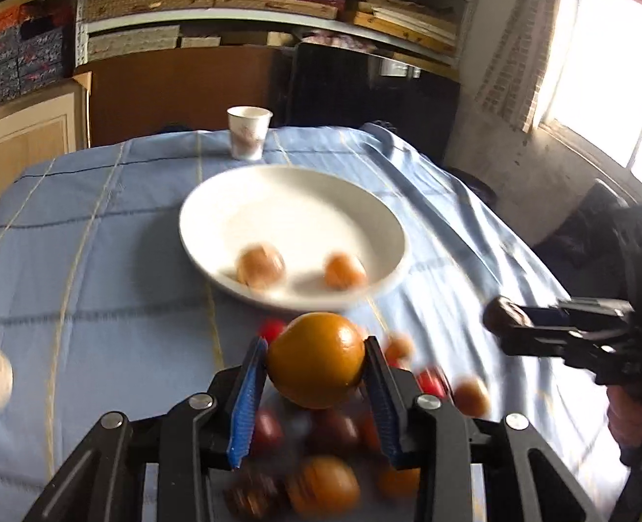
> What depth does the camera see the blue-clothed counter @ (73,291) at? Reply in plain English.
232 millimetres.
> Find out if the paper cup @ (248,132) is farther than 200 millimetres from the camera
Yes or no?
yes
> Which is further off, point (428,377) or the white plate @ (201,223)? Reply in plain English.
My answer is the white plate @ (201,223).
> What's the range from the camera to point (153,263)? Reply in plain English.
It's 286 millimetres away.
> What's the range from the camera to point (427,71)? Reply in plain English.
Its depth is about 1264 millimetres.
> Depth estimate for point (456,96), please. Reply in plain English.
1399 millimetres from the camera.
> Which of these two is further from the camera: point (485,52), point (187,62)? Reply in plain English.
Point (485,52) sits farther back.
